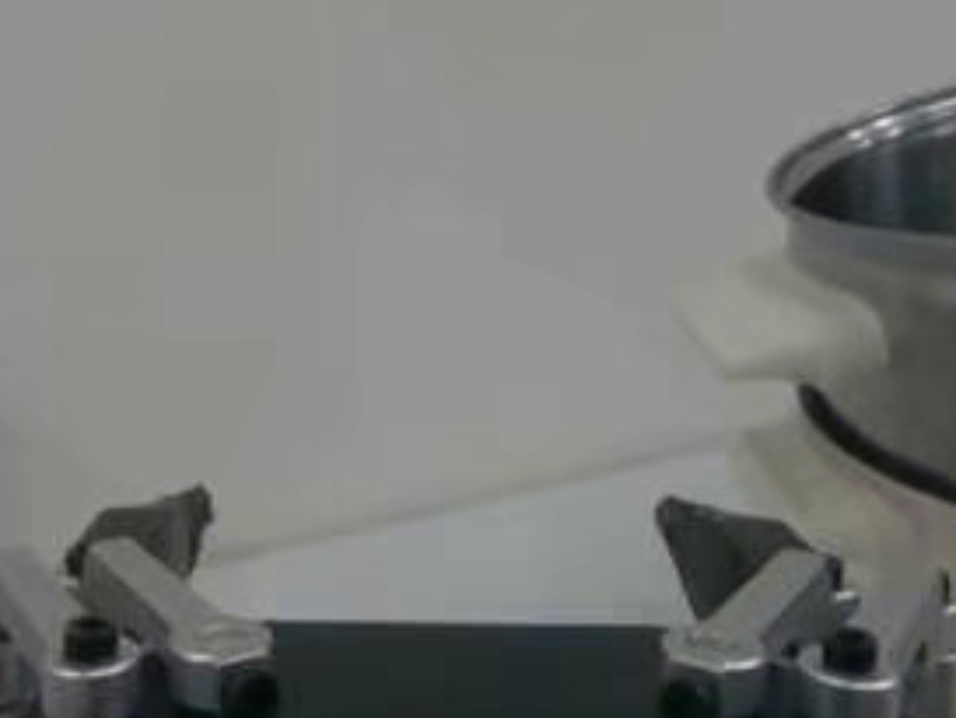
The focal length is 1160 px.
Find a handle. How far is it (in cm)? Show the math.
Position in the image: (782, 327)
Edges: (702, 342), (854, 301)
Size in pixels = sqrt((854 - 702)^2 + (342 - 301)^2) = 157 px
Actual size: about 4.4 cm
Depth = focal length * actual size / size in pixels = 1160 * 4.4 / 157 = 32.5 cm
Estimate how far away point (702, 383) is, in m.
0.696
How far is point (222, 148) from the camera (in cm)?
67.0
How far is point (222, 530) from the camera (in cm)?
72.2
